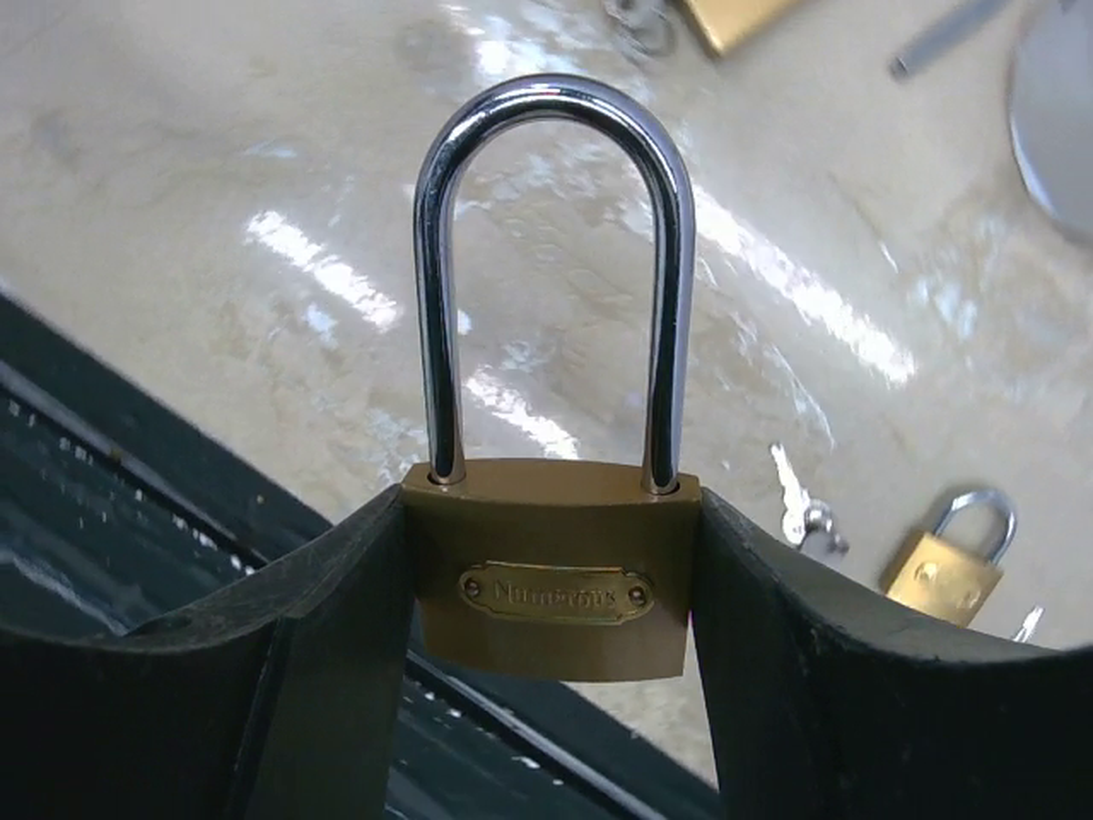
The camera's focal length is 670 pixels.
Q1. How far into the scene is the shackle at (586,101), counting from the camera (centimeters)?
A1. about 9.5 centimetres

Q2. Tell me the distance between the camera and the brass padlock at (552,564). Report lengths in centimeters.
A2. about 12.6 centimetres

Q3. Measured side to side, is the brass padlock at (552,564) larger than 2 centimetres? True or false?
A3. true

